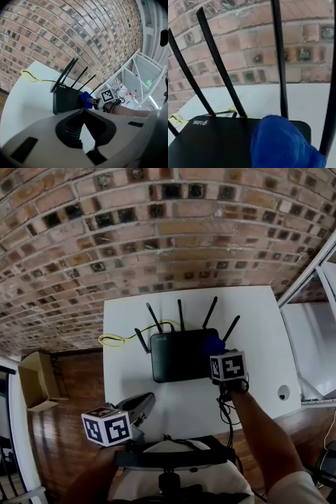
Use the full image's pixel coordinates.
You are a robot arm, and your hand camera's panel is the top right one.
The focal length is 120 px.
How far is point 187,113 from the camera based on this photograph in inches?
15.28

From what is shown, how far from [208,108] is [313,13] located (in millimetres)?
343

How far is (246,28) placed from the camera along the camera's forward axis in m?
0.35

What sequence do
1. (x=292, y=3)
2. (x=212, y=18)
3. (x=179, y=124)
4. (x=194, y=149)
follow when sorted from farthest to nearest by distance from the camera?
(x=212, y=18)
(x=179, y=124)
(x=292, y=3)
(x=194, y=149)

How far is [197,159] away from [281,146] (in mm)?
144

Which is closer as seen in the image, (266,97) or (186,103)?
(266,97)

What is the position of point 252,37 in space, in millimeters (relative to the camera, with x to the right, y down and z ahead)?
(0, -139, 354)

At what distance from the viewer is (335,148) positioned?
14.1cm

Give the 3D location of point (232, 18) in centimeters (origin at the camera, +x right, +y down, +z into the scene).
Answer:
(-6.2, -19.7, 34.7)

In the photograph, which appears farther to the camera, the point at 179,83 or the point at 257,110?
the point at 179,83

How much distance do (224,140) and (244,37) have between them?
0.984ft

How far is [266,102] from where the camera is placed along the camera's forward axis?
1.041ft

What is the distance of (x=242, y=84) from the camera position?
45.1 centimetres

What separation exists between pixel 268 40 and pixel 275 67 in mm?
88

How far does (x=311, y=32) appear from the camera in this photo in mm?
282

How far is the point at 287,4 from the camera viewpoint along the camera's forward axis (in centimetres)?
27.5

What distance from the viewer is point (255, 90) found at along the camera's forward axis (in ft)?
1.29

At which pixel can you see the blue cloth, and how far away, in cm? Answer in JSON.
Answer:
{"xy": [278, 140], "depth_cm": 8.8}
